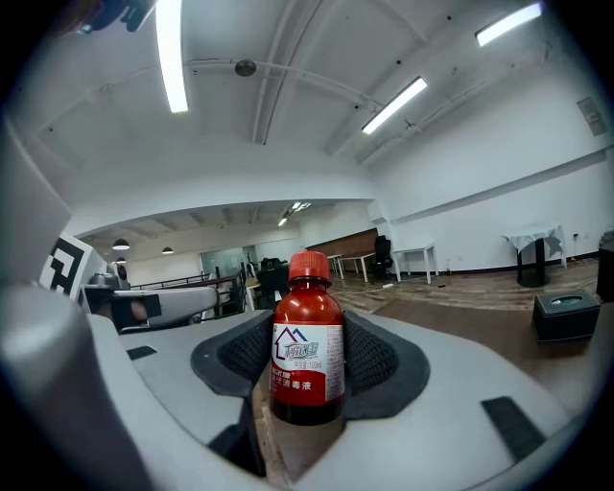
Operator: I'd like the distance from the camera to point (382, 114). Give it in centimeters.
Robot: About 161.0 cm.
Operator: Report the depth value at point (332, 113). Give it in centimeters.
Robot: About 220.9 cm.
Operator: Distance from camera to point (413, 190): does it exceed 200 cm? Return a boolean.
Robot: True
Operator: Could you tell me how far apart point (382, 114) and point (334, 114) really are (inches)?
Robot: About 39.9 in.
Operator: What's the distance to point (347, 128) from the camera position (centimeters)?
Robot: About 253.1 cm.
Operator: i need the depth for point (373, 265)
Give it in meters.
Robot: About 3.782 m.
